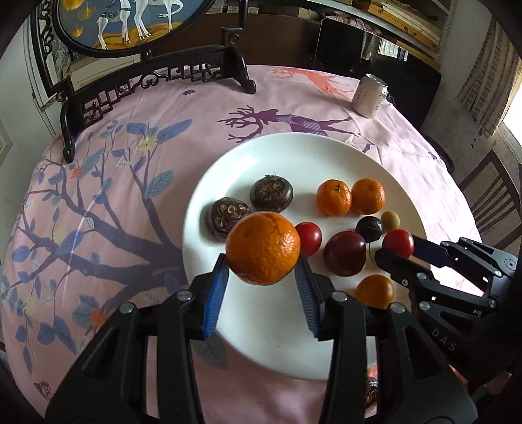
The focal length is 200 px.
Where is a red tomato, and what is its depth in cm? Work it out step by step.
Pixel: (308, 237)
Endpoints: (306, 221), (313, 254)
Apparent size = sqrt((313 - 306)**2 + (254 - 221)**2) = 34 px
Physical size ~ 2.9 cm
Depth = focal length * physical size / apparent size = 200 * 2.9 / 34 = 17.1 cm
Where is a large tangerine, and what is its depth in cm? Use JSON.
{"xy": [262, 247], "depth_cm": 10.1}
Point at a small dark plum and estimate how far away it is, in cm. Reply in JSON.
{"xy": [368, 228], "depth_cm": 17.8}
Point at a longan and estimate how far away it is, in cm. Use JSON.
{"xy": [390, 220], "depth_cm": 18.7}
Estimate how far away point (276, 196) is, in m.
0.183
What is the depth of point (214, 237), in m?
0.169
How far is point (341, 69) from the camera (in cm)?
189.4
